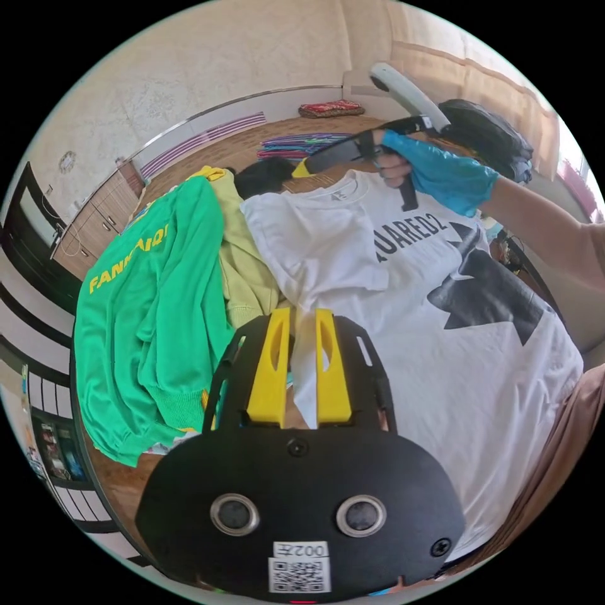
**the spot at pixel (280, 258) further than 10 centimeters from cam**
yes

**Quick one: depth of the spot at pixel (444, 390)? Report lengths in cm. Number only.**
22.0

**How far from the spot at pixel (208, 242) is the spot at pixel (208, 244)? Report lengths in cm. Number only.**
0.6

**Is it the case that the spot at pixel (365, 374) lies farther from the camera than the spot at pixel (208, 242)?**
no

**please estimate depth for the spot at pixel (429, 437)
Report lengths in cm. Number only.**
18.6

